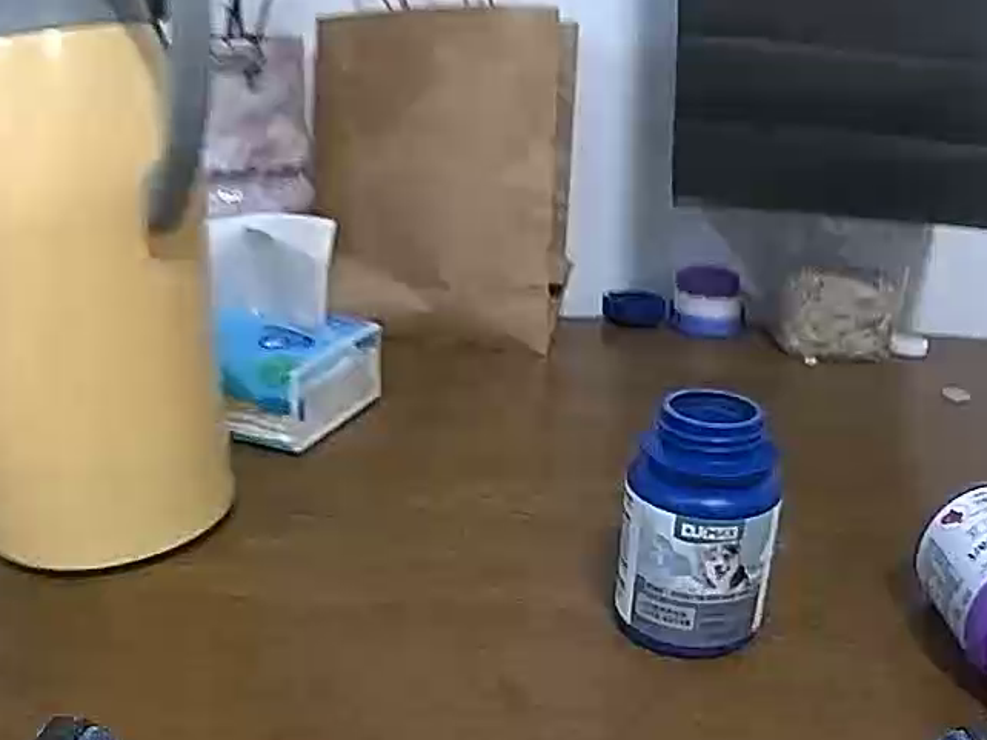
Operator: In a selfie-style mirrored version of this photo, is the blue jar on the right side?
Robot: No.
Operator: Does the blue jar appear somewhere other than left of the photo's centre?
Robot: Yes.
